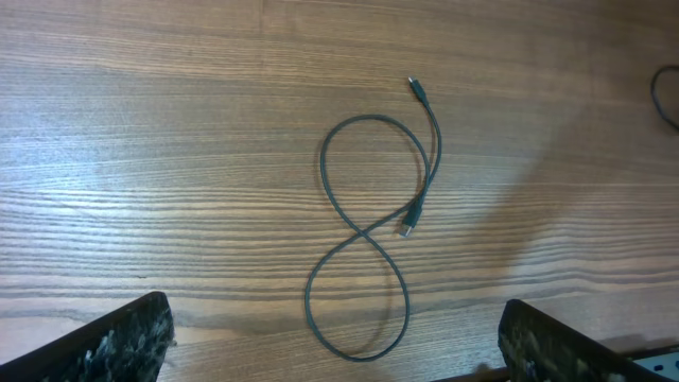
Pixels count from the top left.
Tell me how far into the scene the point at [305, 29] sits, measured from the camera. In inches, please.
roughly 15.9 inches
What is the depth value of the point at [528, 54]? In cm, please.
roughly 48.1 centimeters
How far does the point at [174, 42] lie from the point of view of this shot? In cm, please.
roughly 36.4 centimeters
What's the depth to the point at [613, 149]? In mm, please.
roughly 496 millimeters
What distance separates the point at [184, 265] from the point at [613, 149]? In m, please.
roughly 0.590 meters
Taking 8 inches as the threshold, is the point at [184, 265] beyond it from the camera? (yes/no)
yes
